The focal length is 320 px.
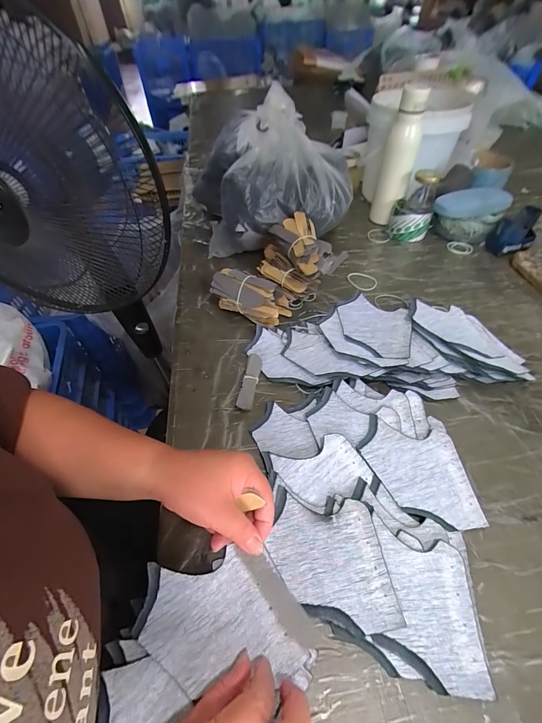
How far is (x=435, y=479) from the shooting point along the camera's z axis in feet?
1.14

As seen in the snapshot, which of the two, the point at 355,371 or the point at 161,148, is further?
the point at 161,148

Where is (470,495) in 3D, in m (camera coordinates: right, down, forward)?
(0.212, 0.142, 0.340)

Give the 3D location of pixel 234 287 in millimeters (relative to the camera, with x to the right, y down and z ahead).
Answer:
(-57, -117, 508)

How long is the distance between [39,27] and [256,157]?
351 millimetres

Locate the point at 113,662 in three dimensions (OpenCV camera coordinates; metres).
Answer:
(-0.122, 0.233, 0.248)

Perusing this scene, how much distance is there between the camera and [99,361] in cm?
96.0

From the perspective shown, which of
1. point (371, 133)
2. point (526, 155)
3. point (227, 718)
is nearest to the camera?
point (227, 718)

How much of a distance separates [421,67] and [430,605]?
1132 millimetres

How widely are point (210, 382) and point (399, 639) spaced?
1.095ft

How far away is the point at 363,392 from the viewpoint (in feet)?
1.37

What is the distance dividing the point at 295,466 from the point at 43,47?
19.36 inches

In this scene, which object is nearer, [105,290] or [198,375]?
[198,375]

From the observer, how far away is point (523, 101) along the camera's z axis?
1013 mm

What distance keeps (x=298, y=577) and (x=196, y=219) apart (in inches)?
28.92

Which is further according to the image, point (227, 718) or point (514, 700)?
point (514, 700)

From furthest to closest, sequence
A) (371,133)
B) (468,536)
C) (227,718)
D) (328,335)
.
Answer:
(371,133) > (328,335) > (468,536) > (227,718)

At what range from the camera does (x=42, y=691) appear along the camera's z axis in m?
0.17

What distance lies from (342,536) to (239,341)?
300 mm

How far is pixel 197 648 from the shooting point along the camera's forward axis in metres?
0.26

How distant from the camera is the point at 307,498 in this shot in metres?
0.34

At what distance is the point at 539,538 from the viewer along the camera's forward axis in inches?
12.57

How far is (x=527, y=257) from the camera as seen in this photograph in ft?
1.99
